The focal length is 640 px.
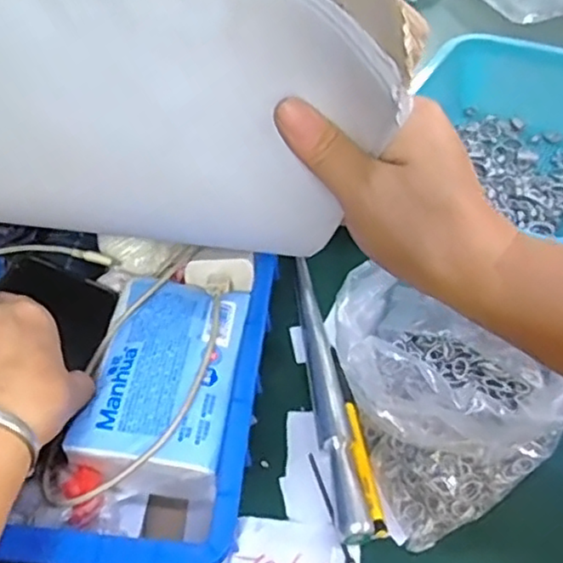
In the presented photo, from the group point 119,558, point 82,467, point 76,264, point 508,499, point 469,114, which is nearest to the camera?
point 119,558

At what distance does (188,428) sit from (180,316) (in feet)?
0.235

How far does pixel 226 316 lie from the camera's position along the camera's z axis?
39.5 centimetres

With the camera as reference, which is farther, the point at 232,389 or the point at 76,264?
the point at 76,264

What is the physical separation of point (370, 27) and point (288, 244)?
5.90 inches

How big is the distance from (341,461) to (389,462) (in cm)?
3.0

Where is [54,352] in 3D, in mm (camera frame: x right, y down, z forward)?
(-119, 37, 333)

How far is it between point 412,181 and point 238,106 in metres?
0.081

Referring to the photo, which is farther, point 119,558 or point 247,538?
point 247,538

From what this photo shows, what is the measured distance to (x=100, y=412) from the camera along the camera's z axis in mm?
354

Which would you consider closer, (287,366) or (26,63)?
(26,63)

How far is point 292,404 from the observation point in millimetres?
453

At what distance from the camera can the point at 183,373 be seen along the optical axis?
0.367 m

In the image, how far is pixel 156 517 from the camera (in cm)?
37.9

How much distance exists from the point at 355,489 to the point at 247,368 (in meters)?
0.101

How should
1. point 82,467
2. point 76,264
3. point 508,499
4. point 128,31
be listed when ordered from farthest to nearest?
1. point 76,264
2. point 508,499
3. point 82,467
4. point 128,31

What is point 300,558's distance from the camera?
382 mm

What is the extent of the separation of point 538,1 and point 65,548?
0.791 metres

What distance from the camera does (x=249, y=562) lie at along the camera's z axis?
14.99 inches

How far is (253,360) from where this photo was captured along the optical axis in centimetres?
38.6

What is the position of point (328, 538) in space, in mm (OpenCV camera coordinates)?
(28, 155, 388)

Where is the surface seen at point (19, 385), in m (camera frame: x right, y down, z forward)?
(-0.122, 0.049, 0.295)

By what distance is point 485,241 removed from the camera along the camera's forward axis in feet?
0.849
